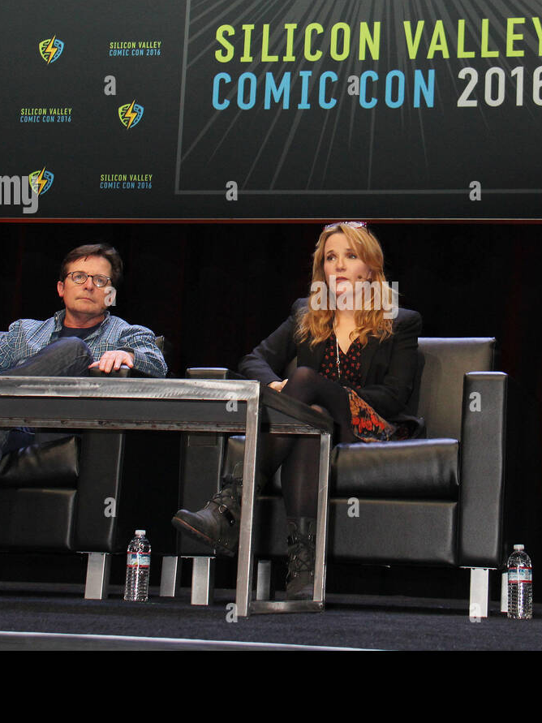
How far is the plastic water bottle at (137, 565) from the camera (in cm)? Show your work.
Endpoints: (140, 529), (135, 602)
Real span ≈ 19.8 cm
Span in the image = √((140 − 135)² + (602 − 529)²) = 73 px
Focal length ≈ 1020 px
Depth = focal length × real span / span in the image = 1020 × 19.8 / 73 = 276.7 cm
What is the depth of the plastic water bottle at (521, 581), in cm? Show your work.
Endpoints: (519, 543), (520, 619)
Real span ≈ 19.5 cm
Span in the image = √((520 − 519)² + (619 − 543)²) = 76 px
Depth = focal length × real span / span in the image = 1020 × 19.5 / 76 = 261.7 cm
